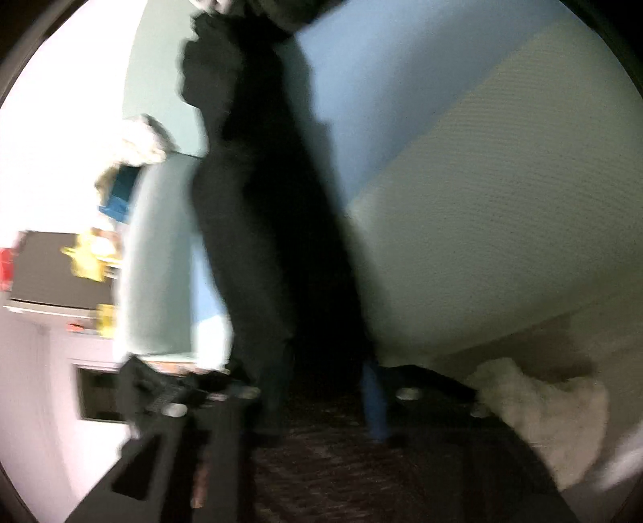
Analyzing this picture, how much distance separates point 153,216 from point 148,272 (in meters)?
0.164

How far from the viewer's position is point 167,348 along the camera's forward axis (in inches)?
18.90

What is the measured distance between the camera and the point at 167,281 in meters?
0.519

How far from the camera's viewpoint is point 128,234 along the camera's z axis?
0.521 m

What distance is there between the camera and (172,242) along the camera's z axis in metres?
0.551

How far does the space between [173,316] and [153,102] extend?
610 mm

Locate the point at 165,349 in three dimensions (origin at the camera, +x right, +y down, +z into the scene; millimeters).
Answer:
(-364, 164, 476)

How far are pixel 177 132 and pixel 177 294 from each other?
19.37 inches

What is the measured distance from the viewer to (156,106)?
18.12 inches

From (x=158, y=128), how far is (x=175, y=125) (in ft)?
0.191

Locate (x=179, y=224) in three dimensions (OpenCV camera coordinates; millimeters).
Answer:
(-385, -147, 575)

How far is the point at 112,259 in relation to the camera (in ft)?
2.864

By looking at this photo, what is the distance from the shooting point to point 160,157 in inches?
22.69

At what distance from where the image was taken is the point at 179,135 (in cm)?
57.4

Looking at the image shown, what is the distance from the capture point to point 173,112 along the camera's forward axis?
0.499 meters

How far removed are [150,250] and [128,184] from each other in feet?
1.048

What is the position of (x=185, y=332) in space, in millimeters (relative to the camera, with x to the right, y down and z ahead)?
(-329, 129, 520)
